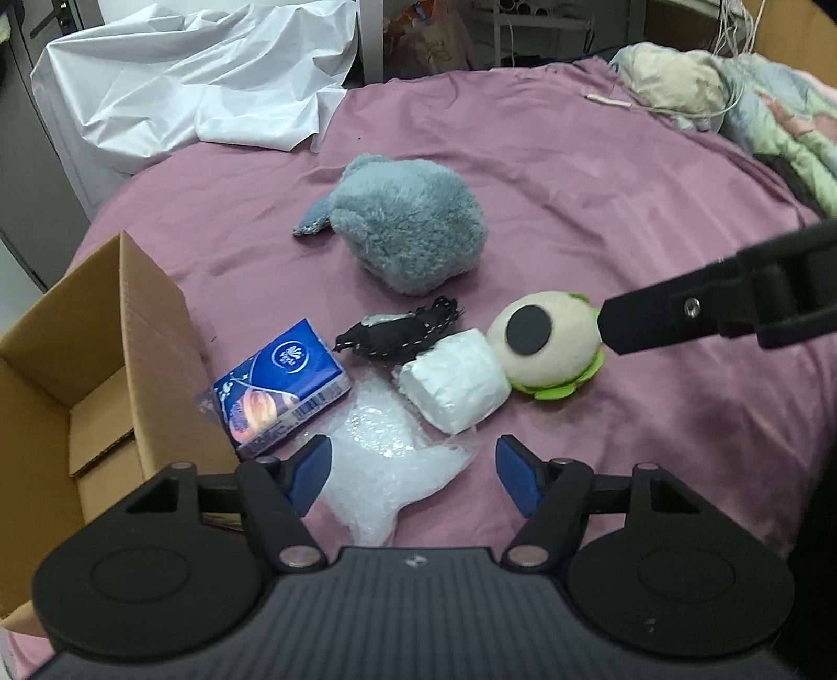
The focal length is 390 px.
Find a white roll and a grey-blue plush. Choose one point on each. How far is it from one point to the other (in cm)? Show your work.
White roll: at (455, 385), depth ~ 16.8 cm
Grey-blue plush: at (406, 233), depth ~ 18.9 cm
Gap in the image plane ~ 7.7 cm
Depth gap = 18.9 - 16.8 = 2.1 cm
Total distance = sqrt(gap in the image plane**2 + depth gap**2) = sqrt(7.7**2 + 2.1**2) = 8.0 cm
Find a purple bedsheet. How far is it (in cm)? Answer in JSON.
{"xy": [602, 173], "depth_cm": 30.2}
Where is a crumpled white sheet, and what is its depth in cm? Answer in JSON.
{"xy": [204, 89], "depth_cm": 49.6}
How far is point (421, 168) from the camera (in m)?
0.20
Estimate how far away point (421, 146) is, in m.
0.35
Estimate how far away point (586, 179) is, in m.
0.29
